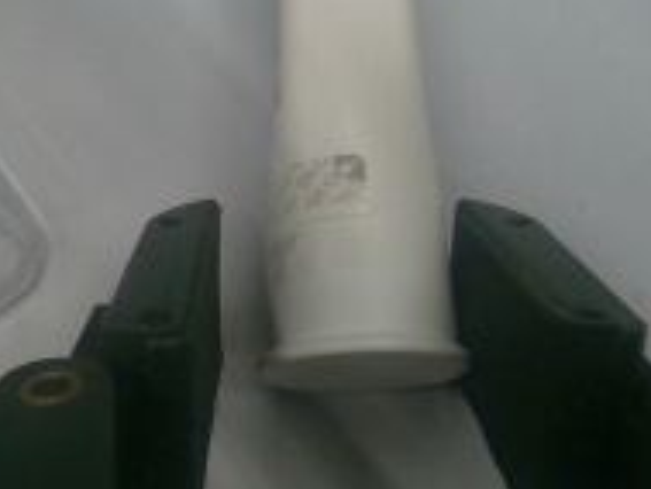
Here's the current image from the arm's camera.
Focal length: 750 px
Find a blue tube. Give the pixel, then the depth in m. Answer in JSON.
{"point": null, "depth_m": null}
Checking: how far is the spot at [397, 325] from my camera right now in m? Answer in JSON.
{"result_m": 0.087}
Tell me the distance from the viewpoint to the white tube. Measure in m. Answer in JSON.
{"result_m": 0.095}
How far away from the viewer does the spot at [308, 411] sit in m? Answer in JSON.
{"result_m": 0.107}
